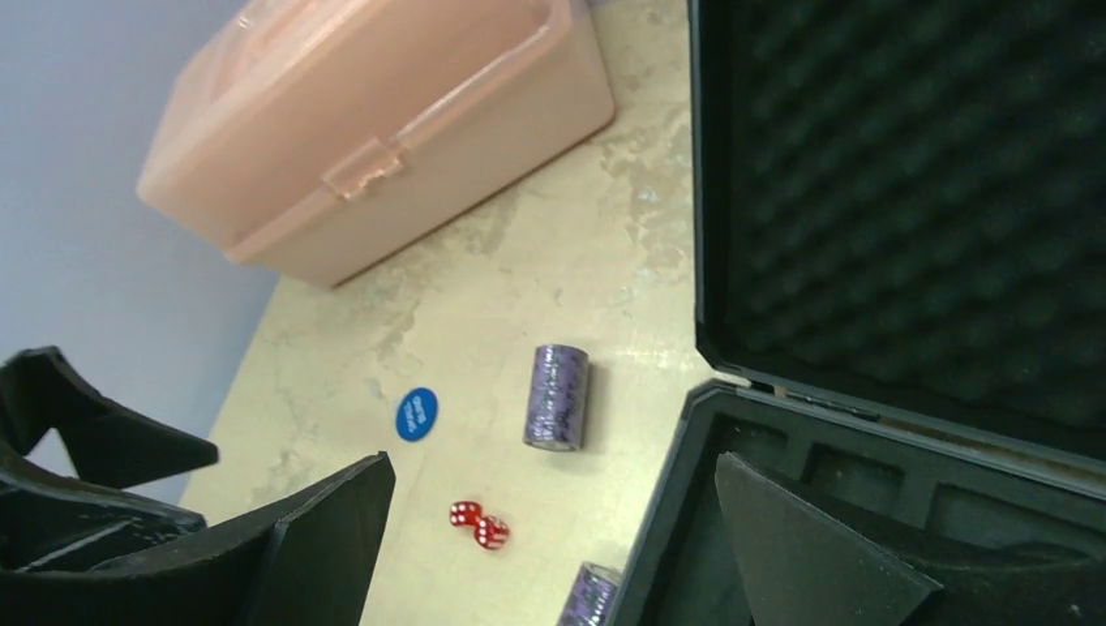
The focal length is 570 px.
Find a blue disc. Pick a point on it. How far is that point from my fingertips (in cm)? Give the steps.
Where the fingertips would meet: at (553, 459), depth ≈ 14.6 cm
Blue disc: at (416, 414), depth ≈ 50.6 cm
Forward = object depth − fingertip depth = 50.6 − 14.6 = 36.0 cm
Right of the fingertips ≈ -12.8 cm
Down from the fingertips ≈ 4.8 cm
Total distance = √(forward² + right² + down²) = √(36.0² + (-12.8)² + 4.8²) = 38.5 cm
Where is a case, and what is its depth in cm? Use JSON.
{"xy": [363, 111], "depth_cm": 45.4}
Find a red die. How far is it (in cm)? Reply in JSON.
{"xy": [493, 531], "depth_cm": 39.7}
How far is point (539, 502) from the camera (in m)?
0.41
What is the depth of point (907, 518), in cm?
24.0
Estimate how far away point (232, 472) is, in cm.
64.3
